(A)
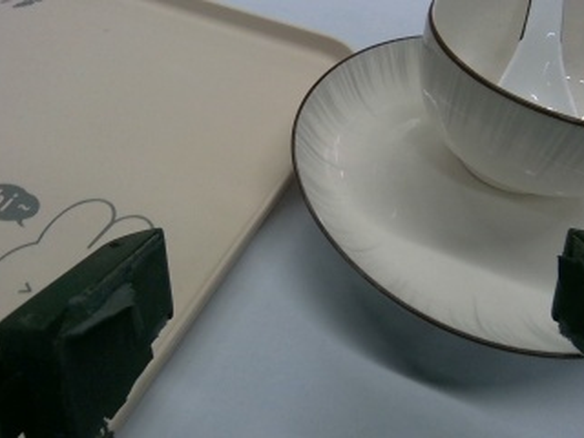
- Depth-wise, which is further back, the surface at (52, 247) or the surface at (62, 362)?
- the surface at (52, 247)
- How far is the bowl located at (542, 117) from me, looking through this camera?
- 117 mm
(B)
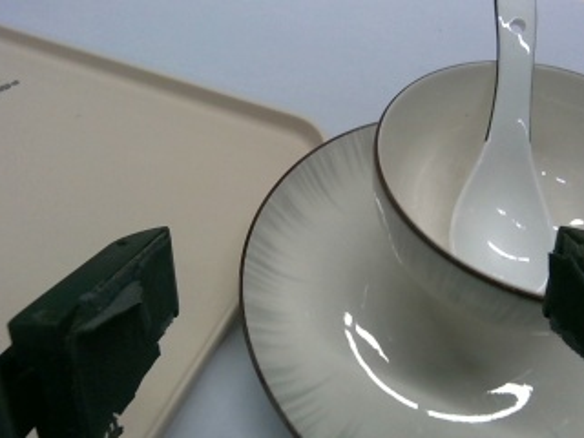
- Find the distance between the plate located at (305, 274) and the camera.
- 185 mm
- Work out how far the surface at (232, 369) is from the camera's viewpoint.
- 174 mm
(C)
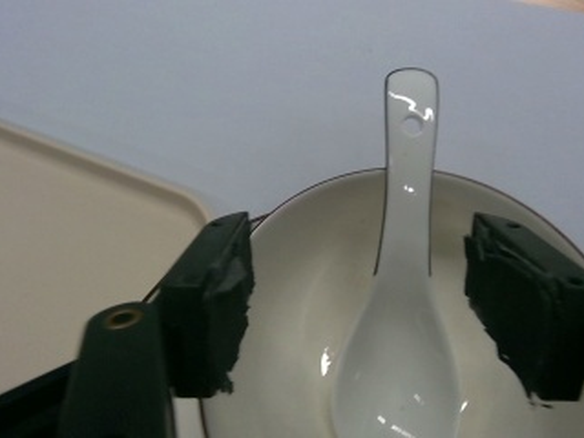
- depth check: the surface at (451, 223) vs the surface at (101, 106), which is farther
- the surface at (101, 106)
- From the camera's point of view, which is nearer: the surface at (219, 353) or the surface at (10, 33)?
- the surface at (219, 353)
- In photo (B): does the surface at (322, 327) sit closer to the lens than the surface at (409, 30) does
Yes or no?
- yes
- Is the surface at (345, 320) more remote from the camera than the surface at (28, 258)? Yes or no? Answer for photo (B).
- no
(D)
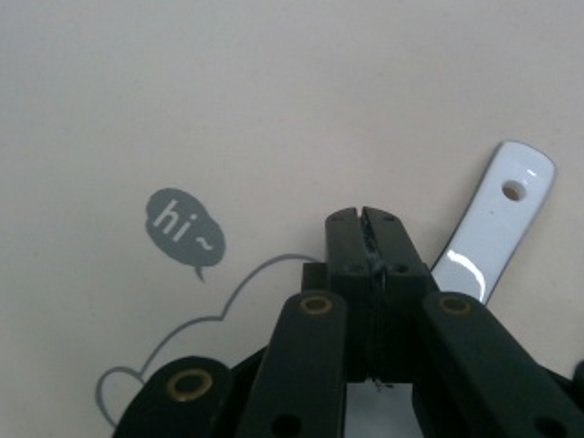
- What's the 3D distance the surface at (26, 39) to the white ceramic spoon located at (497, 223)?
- 188 mm
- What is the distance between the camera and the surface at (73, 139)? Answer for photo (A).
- 220 mm
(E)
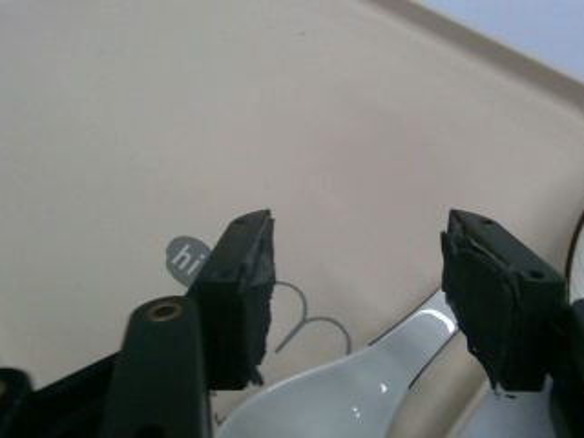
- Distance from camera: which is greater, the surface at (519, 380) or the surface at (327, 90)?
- the surface at (327, 90)
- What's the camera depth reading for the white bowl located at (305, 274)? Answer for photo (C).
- 142 mm
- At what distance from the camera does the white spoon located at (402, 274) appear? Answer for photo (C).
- 135 mm
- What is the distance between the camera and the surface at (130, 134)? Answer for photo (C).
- 249 mm
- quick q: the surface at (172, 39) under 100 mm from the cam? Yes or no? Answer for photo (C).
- no
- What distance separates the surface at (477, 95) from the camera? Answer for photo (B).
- 167 mm
